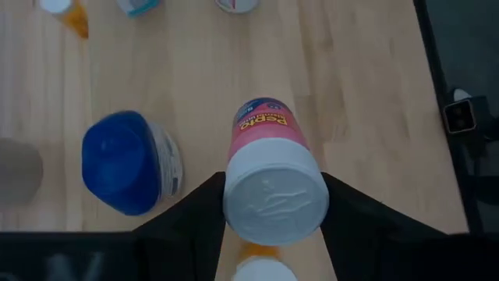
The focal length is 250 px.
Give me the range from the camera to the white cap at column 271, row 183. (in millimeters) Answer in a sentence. Along the camera's viewing axis, the white cap at column 271, row 183 is 85mm out.
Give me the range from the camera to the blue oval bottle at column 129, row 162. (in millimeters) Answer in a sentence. Along the camera's viewing axis, the blue oval bottle at column 129, row 162 is 145mm out.
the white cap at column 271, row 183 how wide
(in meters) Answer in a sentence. In reality, the white cap at column 271, row 183 is 0.035m wide.
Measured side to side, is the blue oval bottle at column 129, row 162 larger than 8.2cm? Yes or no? no
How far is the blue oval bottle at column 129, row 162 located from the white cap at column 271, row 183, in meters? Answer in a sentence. The straight-line distance between the blue oval bottle at column 129, row 162 and the white cap at column 271, row 183 is 0.098m.
